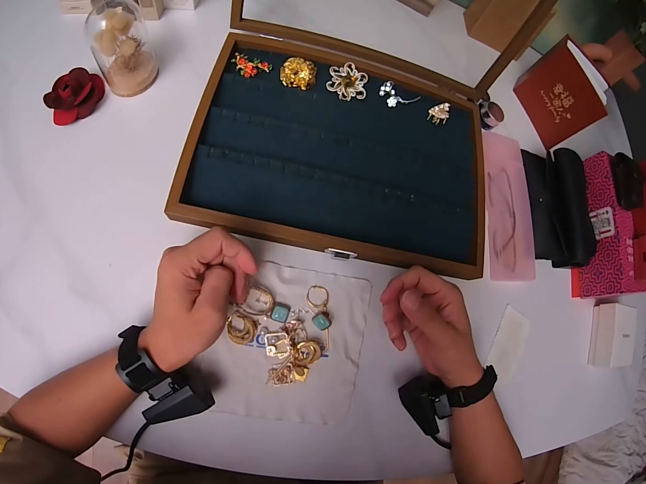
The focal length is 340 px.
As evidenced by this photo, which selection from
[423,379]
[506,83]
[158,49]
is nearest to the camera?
[423,379]

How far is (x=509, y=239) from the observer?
0.393m

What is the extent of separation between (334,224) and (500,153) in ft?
0.932

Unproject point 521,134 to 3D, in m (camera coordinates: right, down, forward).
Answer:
(0.339, -0.176, 0.474)

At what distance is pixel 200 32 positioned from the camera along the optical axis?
0.380 metres

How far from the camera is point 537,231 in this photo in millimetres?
404

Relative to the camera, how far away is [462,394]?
0.303 meters

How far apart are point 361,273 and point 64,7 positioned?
0.600 metres

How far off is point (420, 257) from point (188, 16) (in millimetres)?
451

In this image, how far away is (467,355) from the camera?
29.1 cm

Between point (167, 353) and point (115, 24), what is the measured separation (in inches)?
12.73

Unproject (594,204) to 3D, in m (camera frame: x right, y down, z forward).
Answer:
(0.427, -0.052, 0.395)

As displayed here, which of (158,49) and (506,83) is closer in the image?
(158,49)

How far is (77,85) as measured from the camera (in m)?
0.290

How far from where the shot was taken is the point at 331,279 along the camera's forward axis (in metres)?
0.350

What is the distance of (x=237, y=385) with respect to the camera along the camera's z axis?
0.306m

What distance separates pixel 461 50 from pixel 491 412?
1.807 ft

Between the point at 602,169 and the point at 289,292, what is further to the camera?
the point at 602,169

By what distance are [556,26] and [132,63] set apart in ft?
2.558

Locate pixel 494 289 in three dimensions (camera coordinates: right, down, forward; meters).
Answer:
(0.228, 0.064, 0.402)

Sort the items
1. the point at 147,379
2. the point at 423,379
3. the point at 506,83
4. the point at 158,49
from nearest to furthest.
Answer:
1. the point at 147,379
2. the point at 423,379
3. the point at 158,49
4. the point at 506,83

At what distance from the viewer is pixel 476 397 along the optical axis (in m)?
0.301
